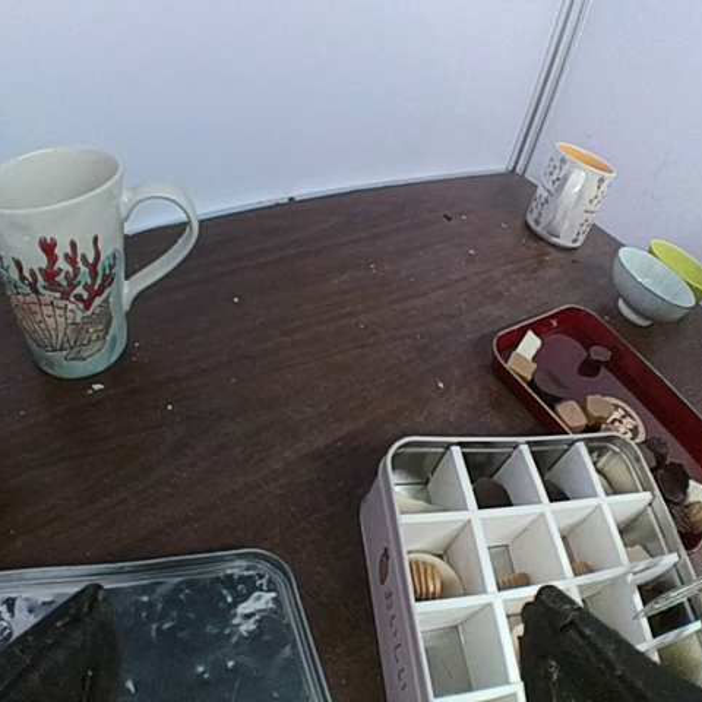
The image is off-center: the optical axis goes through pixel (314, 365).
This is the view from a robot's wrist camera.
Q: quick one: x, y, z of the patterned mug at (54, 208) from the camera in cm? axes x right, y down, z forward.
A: (-13.4, -8.0, 22.0)
